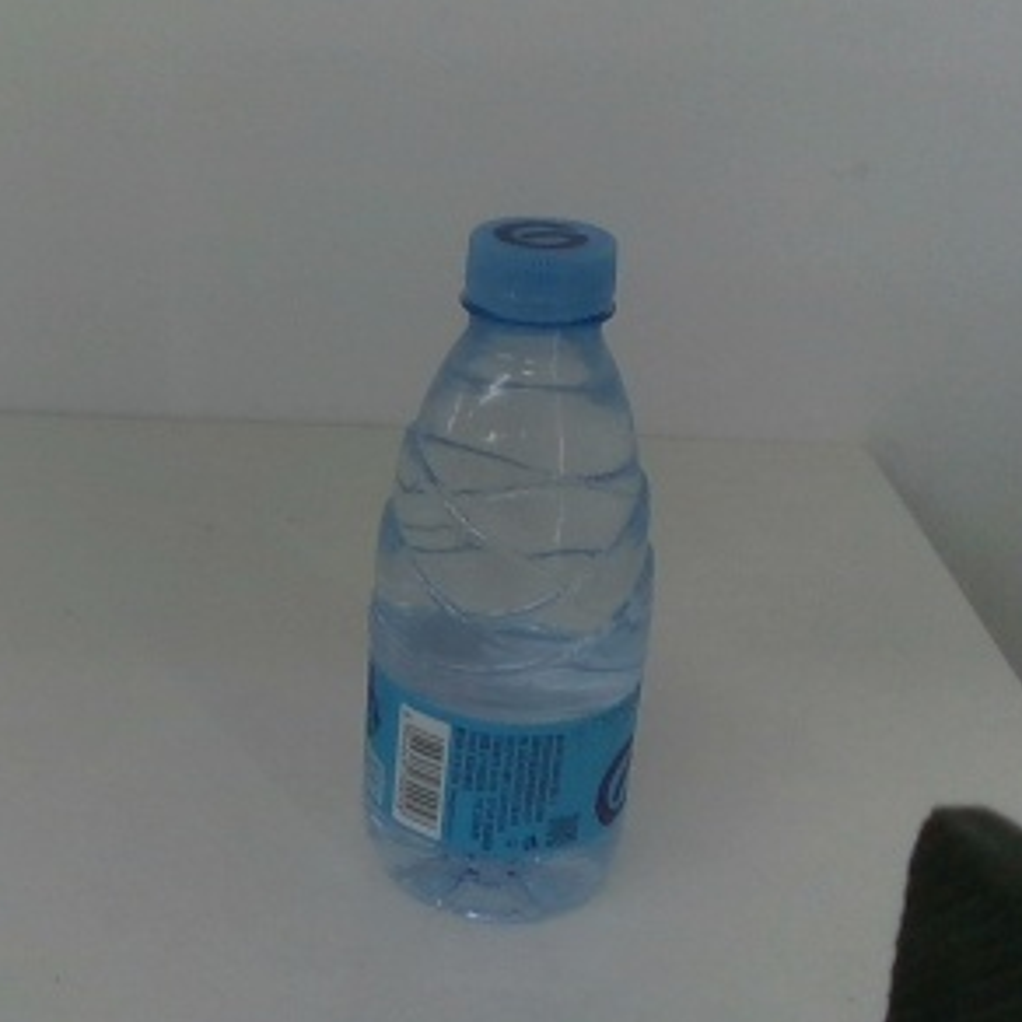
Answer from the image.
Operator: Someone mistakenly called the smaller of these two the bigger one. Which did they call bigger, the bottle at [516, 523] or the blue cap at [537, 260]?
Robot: The blue cap
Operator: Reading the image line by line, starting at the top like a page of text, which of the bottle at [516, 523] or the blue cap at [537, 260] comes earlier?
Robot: The blue cap
